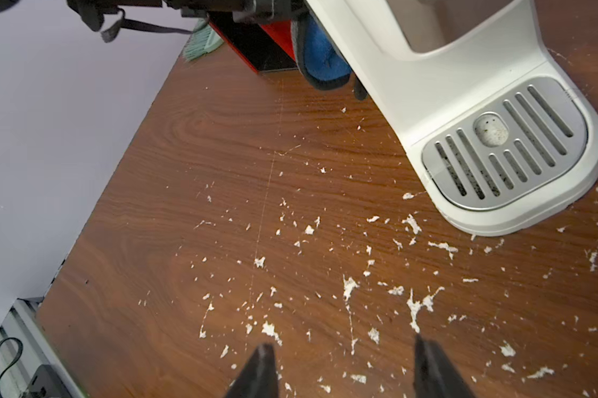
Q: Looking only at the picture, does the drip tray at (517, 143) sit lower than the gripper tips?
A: No.
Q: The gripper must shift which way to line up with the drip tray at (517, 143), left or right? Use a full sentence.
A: Aligning the TCP with the drip tray at (517, 143) requires a shift to the right.
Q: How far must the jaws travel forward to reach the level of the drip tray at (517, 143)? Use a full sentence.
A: Moving straight along its axis, the tool tip reaches the level of the drip tray at (517, 143) after 15.7cm.
